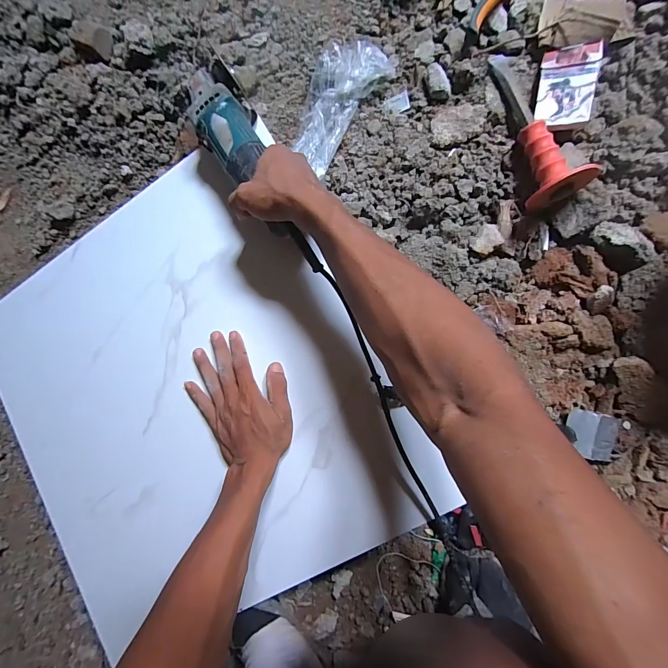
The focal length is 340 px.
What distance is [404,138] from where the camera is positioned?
0.48 metres

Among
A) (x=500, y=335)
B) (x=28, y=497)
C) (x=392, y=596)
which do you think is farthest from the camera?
(x=28, y=497)

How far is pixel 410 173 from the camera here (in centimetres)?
47.4

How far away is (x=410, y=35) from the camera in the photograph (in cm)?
47.9

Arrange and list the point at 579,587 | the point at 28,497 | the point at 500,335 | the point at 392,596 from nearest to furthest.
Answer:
the point at 579,587
the point at 500,335
the point at 392,596
the point at 28,497

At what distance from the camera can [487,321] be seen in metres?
0.45

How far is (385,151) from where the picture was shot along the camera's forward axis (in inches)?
19.04

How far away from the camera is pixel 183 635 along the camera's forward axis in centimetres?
28.7

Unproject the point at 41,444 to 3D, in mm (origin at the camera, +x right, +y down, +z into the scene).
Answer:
(-466, 177, 547)

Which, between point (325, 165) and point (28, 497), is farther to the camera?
point (28, 497)

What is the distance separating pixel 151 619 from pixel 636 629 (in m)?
0.34

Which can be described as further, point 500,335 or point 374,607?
point 374,607

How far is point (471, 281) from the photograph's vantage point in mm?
469

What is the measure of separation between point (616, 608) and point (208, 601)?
12.28 inches

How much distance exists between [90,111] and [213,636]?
69.0cm

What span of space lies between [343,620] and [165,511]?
1.020 feet

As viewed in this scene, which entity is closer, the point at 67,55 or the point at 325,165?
the point at 325,165

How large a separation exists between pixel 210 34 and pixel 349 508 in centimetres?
69.9

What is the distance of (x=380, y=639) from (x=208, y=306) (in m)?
0.55

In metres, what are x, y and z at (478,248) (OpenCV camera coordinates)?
(0.191, -0.113, 0.455)

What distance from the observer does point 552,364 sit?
0.45m

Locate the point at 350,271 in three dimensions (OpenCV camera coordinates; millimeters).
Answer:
(15, -55, 303)

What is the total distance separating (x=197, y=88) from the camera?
42.7 centimetres
